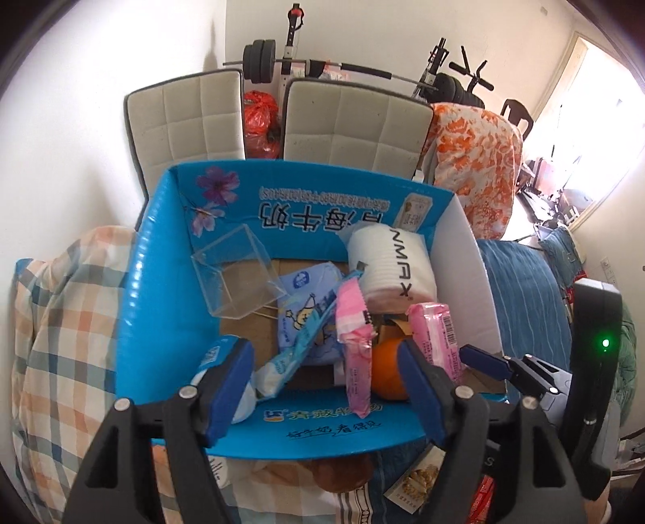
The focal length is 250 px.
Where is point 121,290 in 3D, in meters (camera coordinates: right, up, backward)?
(-0.292, -0.027, -0.282)

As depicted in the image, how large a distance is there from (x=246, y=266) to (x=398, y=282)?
0.196 meters

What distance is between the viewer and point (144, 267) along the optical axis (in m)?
0.178

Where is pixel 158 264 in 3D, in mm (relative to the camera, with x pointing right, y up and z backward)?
(-151, 8, -200)

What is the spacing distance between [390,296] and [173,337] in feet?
0.720

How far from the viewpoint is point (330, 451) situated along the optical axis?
142 mm

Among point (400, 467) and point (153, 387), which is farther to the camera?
point (400, 467)

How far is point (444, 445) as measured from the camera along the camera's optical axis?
0.176ft

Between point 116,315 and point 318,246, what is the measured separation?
1.015 feet

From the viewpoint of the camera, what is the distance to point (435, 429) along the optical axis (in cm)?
6.2

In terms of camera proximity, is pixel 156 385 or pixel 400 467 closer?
pixel 156 385

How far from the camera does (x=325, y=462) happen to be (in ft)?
0.663

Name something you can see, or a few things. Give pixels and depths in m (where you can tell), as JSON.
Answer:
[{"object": "pink floral packet", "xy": [357, 355]}, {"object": "orange", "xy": [387, 371]}, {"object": "clear plastic container", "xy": [238, 278]}, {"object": "blue cardboard box", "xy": [161, 290], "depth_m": 0.201}]

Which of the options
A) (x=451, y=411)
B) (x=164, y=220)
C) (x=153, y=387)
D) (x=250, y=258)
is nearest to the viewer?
(x=451, y=411)

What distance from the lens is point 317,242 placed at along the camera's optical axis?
0.324 meters

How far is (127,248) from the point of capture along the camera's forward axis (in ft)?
1.035

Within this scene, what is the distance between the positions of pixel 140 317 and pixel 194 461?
0.166m

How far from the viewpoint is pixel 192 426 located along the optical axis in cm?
5.6
